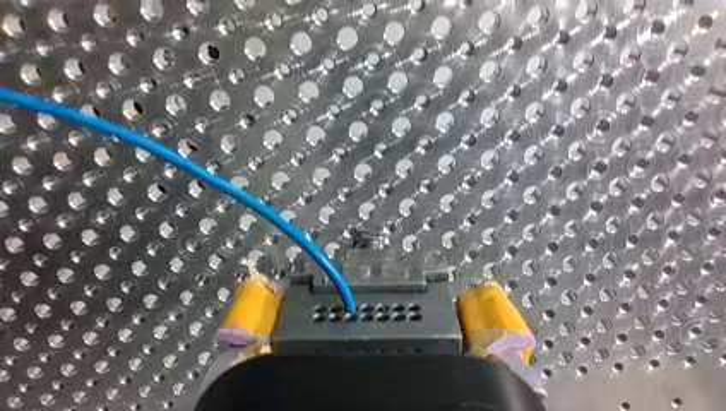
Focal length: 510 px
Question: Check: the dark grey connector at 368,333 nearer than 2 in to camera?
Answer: No

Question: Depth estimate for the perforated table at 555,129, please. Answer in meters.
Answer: 0.24 m

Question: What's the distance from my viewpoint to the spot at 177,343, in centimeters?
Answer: 29 cm

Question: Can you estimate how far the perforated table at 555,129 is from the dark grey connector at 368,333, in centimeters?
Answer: 16 cm

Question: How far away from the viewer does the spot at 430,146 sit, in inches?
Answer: 10 in

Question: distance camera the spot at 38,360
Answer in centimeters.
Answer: 29 cm

